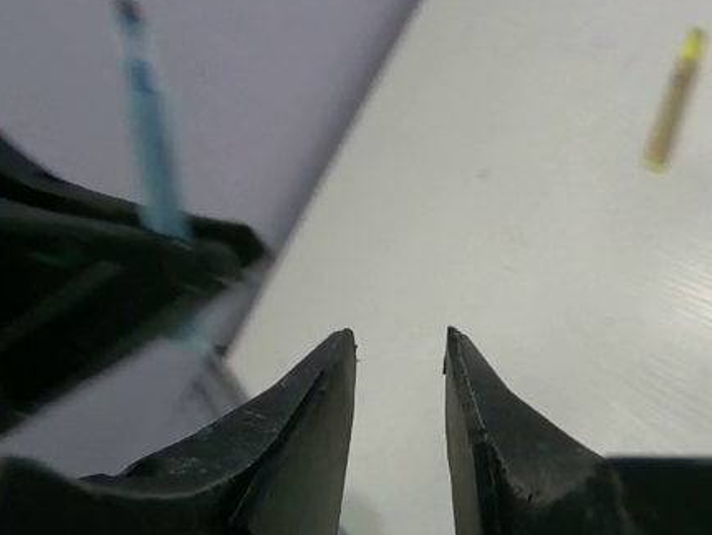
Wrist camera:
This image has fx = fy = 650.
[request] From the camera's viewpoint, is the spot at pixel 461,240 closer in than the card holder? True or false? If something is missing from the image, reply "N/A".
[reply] N/A
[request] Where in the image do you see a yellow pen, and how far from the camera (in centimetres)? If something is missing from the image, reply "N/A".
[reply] 673,100, 42.8 cm
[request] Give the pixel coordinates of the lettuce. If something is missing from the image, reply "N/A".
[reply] N/A
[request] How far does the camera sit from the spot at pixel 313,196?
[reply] Its depth is about 76.7 cm.
